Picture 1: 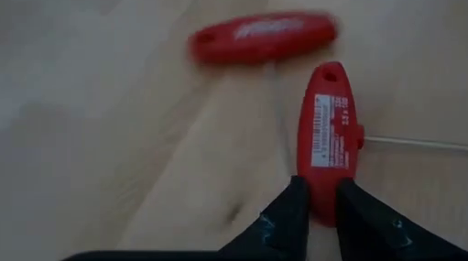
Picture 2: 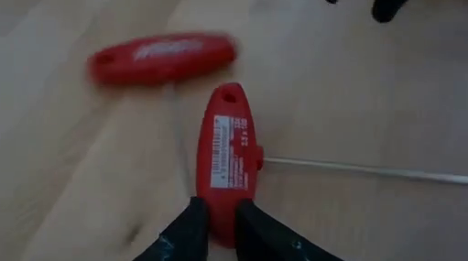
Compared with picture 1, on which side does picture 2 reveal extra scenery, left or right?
right
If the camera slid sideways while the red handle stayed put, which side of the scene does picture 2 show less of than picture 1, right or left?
left
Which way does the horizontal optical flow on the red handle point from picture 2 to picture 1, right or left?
right
